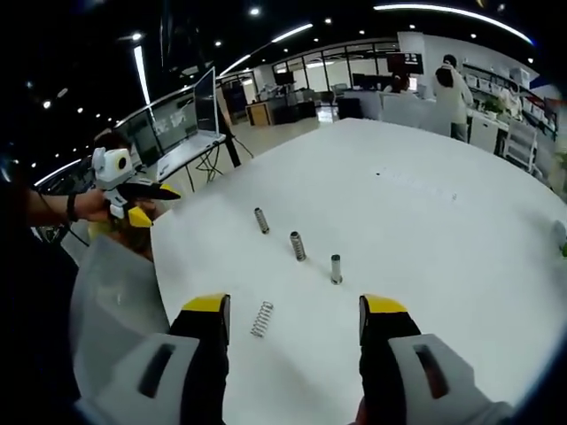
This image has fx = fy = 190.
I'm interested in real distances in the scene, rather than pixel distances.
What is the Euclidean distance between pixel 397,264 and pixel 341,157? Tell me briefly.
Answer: Best guess: 42.7 cm.
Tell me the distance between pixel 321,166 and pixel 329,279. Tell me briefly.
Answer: Around 38.2 cm, point to point.
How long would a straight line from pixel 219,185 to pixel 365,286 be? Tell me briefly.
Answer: Looks like 55.8 cm.
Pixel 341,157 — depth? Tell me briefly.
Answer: Maybe 58.5 cm.
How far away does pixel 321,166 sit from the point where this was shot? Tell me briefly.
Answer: Roughly 55.8 cm from the viewpoint.
